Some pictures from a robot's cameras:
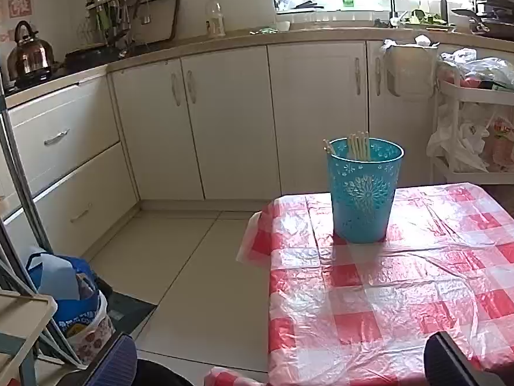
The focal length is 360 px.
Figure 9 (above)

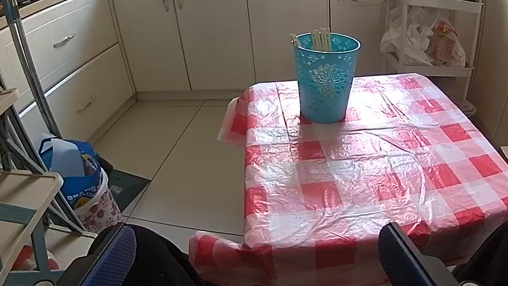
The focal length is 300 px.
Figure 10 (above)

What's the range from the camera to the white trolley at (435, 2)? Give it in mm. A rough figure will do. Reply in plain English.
It's 857 millimetres away.
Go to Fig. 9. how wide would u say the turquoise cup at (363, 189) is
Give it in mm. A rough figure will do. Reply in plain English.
117 millimetres or so.
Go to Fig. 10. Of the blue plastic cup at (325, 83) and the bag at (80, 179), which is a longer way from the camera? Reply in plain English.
Farther: the bag
